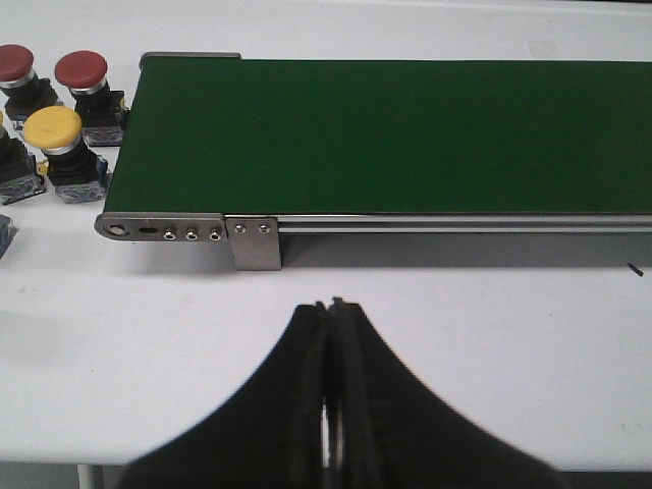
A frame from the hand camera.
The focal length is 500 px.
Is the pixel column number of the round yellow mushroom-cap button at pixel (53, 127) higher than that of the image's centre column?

no

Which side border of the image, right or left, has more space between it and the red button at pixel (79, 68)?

right

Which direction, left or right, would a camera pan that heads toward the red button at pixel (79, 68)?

left

